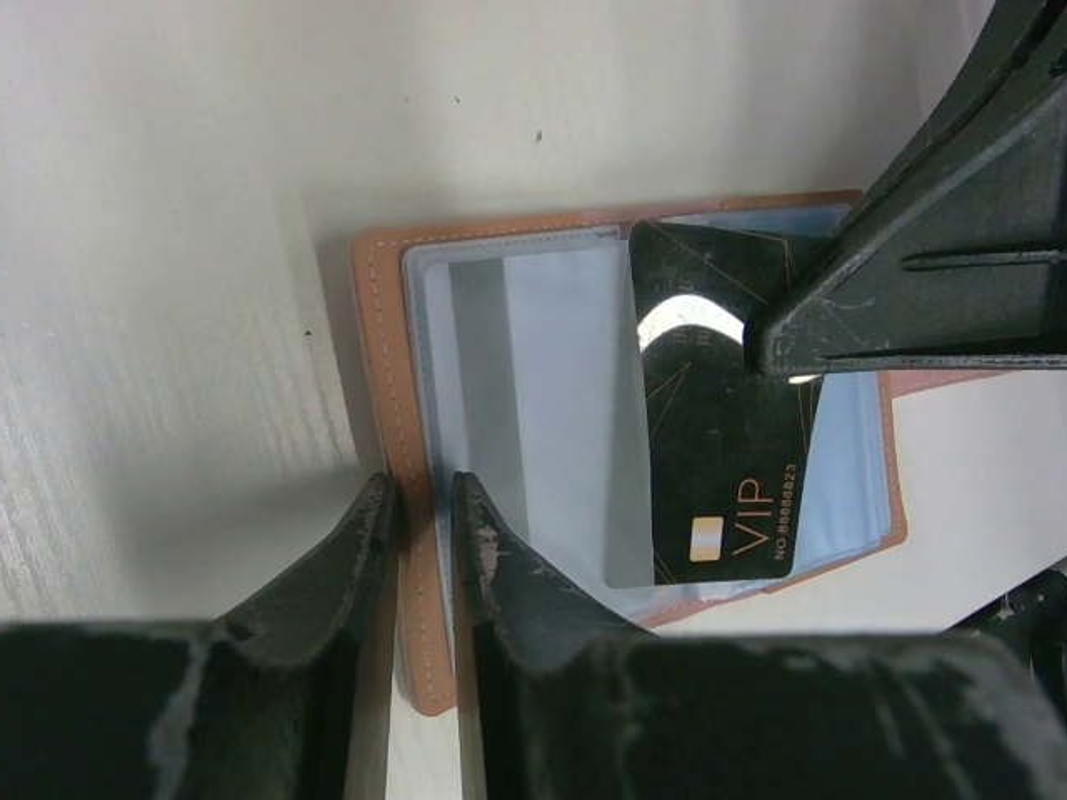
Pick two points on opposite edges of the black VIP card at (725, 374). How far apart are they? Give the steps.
Physical span ≈ 8.3 cm
Edges: (724, 231), (728, 579)
Apparent span = √((728 - 724)² + (579 - 231)²) = 348 px
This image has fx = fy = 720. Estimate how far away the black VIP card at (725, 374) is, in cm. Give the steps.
Distance = focal length × physical span / apparent span = 720 × 8.3 / 348 = 17.2 cm
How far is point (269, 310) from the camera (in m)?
0.144
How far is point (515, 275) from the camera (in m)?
0.155
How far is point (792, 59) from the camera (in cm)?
19.7
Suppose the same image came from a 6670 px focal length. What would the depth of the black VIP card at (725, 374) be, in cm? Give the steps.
Distance = focal length × physical span / apparent span = 6670 × 8.3 / 348 = 159.1 cm
